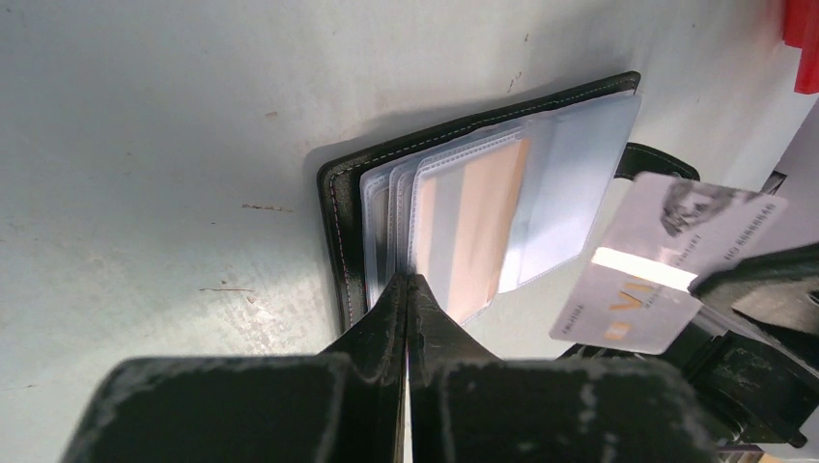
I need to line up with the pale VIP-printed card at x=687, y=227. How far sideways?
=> 10.8 centimetres to the right.
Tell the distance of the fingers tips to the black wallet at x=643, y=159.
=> 14.3 centimetres.
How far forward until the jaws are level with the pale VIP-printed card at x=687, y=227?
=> 2.1 centimetres.
